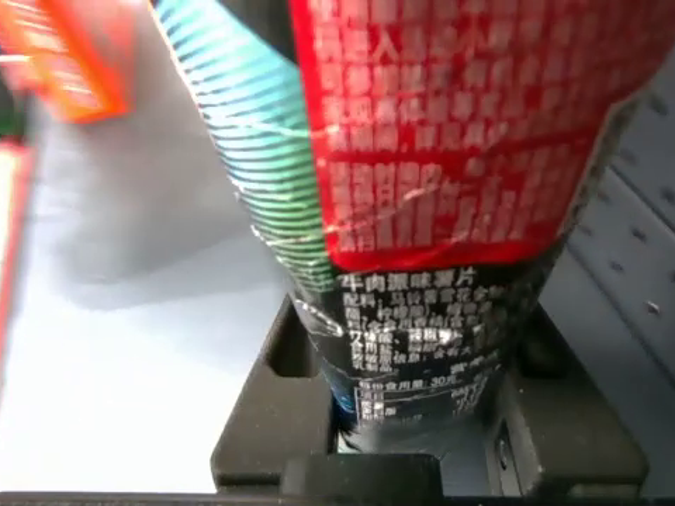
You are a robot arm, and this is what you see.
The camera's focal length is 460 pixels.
How far from the camera would you say the spot at (130,166) is? Roughly is fine.
Answer:
About 31 centimeters.
What's the z-distance of the spot at (235,325) from the camera? Roughly is fine.
Answer:
About 24 centimeters.
Looking at this photo, what's the depth of the spot at (587,335)? Roughly is fine.
Answer:
About 21 centimeters.
Between the spot at (38,375) and the spot at (75,152), what's closest to the camera?
Answer:
The spot at (38,375).
farther from camera: the spot at (180,204) than the spot at (640,402)?
Answer:
Yes.
Tell me the distance between the spot at (640,402) and the spot at (38,375). Roughly is fine.
Answer:
About 28 centimeters.
